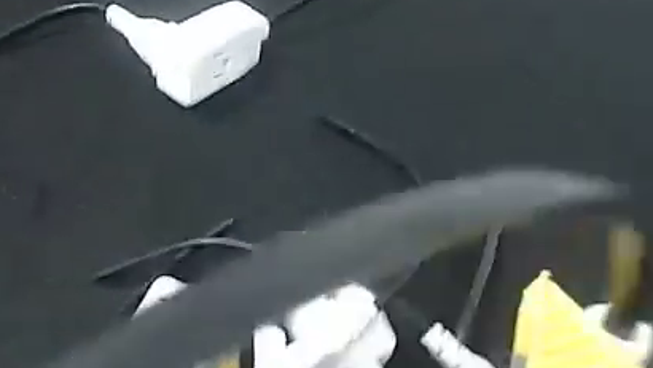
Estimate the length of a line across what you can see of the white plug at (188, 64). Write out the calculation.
Physical size ≈ 3.7 cm
Opposite edges: (187, 19), (189, 105)
Size in the image = √((189 - 187)² + (105 - 19)²) = 86 px
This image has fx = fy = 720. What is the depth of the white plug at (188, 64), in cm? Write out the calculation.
Depth = focal length × physical size / size in the image = 720 × 3.7 / 86 = 31.0 cm
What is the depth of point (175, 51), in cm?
30.3
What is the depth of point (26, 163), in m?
0.294
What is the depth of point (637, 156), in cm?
33.8
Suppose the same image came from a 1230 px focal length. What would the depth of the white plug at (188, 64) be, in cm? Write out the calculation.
Depth = focal length × physical size / size in the image = 1230 × 3.7 / 86 = 52.9 cm
